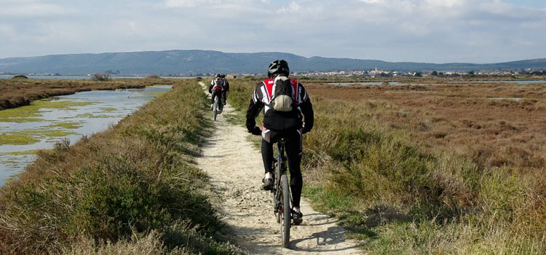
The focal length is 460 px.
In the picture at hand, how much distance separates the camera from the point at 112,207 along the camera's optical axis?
4.15m

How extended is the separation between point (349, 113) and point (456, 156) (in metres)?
8.89

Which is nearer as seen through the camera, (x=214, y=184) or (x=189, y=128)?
(x=214, y=184)

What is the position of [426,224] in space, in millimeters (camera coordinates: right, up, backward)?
(1671, -1060, -5027)

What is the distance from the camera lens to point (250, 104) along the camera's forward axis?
5086 mm

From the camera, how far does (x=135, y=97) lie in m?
45.7

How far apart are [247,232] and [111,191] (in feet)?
6.17

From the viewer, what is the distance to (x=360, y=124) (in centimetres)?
1211

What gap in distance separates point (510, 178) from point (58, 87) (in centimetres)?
6763

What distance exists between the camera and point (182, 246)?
4113 millimetres

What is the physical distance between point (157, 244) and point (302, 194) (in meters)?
3.83

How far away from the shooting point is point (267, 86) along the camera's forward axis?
4.88 meters

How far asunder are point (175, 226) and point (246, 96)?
24.1 m

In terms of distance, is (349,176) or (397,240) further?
(349,176)

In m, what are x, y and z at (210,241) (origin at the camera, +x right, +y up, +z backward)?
(-0.63, -1.14, -4.61)

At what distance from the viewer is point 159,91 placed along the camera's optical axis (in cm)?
5981

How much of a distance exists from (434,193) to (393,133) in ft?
17.0

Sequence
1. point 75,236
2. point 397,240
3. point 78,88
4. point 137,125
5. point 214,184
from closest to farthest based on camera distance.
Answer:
point 75,236, point 397,240, point 214,184, point 137,125, point 78,88

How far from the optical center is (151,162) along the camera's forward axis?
6.12 metres

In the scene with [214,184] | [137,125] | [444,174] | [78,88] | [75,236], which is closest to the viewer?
[75,236]

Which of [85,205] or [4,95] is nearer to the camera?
[85,205]

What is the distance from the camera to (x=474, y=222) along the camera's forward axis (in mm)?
4871

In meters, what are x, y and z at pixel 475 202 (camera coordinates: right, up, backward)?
(2.81, -1.04, -6.39)
